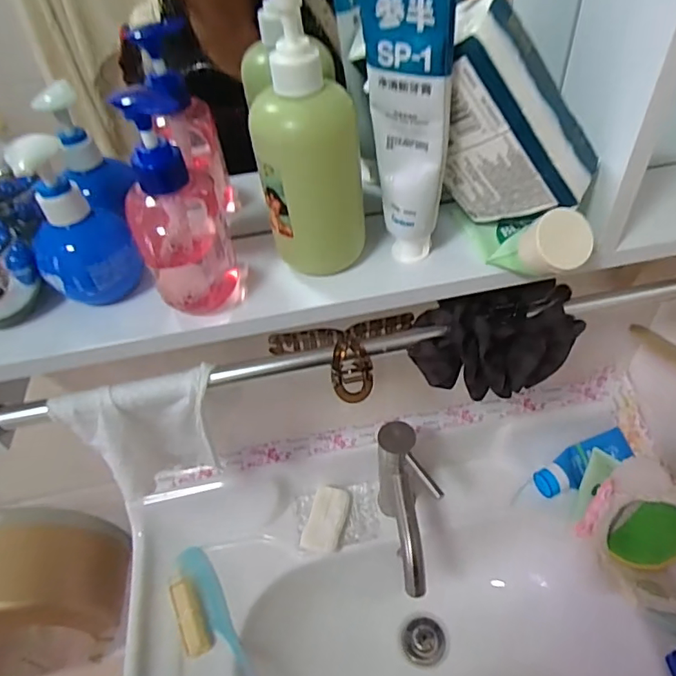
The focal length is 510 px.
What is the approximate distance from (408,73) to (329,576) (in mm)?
640

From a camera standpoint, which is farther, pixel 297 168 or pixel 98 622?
pixel 98 622

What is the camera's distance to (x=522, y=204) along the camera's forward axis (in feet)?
1.191

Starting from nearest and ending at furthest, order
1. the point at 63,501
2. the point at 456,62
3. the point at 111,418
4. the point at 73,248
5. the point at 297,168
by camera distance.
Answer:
the point at 456,62
the point at 297,168
the point at 73,248
the point at 111,418
the point at 63,501

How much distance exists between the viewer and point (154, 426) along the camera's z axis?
451 millimetres

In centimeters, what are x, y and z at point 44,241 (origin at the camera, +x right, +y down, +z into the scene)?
(-20.3, -6.7, 36.6)

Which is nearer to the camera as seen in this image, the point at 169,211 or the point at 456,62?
the point at 456,62

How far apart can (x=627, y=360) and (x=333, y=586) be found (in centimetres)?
51.9

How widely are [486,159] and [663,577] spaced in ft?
1.900

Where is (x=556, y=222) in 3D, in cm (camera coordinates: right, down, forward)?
(14.9, -7.8, 34.2)

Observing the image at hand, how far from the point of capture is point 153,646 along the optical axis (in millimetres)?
599

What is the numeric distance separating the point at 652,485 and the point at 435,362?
1.277 ft

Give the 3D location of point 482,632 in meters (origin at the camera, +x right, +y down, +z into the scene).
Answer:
(0.205, 0.415, 0.707)

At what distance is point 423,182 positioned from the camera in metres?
0.347

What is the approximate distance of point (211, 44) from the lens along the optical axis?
78.5 cm

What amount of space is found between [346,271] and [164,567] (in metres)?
0.474

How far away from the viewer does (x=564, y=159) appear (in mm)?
332

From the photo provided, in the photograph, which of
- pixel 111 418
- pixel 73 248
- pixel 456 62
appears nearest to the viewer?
pixel 456 62

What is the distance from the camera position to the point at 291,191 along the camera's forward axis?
34.0cm

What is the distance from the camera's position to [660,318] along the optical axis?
630 millimetres

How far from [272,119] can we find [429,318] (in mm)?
207

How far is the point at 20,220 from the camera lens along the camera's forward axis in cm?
42.9

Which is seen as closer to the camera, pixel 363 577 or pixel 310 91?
pixel 310 91
